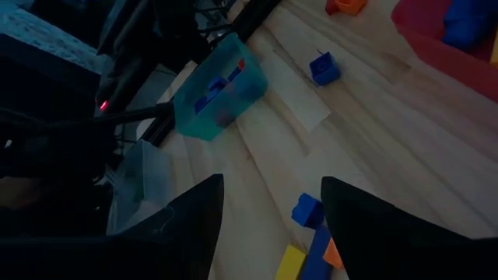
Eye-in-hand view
gap fingertips the teal plastic bin @ (203, 124) = 37 cm
side offset from the fingertips to the red bin @ (417, 16) = Right by 16 cm
the red bin @ (417, 16) approach depth from the jaw tips = 19 cm
